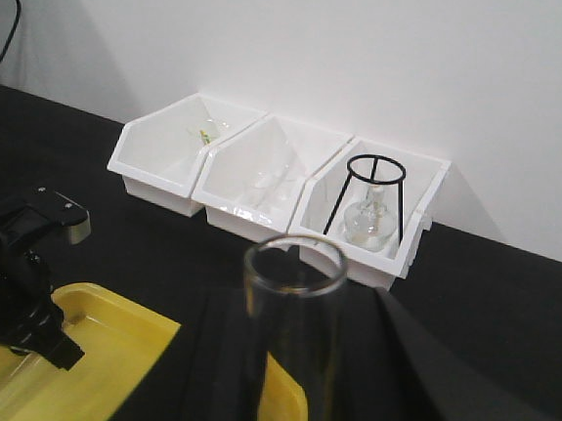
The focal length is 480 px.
Which is the more distant of the spot at pixel x=220, y=188 and the spot at pixel x=57, y=51?
The spot at pixel x=57, y=51
Does the camera see the spot at pixel x=364, y=307 at a greater distance than the spot at pixel x=318, y=228? True or false?
False
Please identify which of the spot at pixel x=411, y=43 and the spot at pixel x=404, y=360 is nearest the camera.
The spot at pixel x=404, y=360
In this picture, how far from the camera is the spot at pixel x=505, y=130? In mm, please. No need to be exact.
673 millimetres
Measure the spot at pixel x=411, y=43 to the spot at pixel x=318, y=228, straight line. In mm, please. No need to be exact.
294 millimetres
